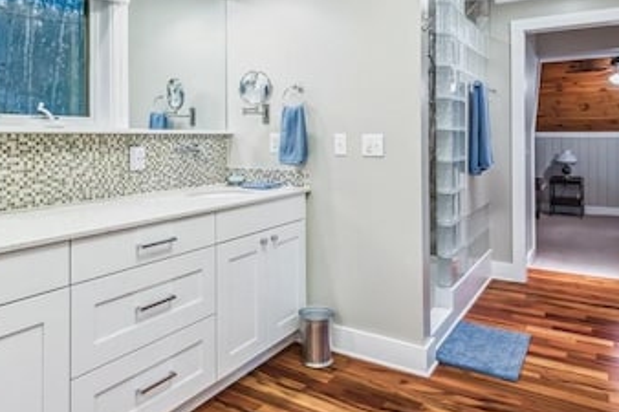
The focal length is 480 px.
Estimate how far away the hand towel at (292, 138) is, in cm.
271.3
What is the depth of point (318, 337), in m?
2.512
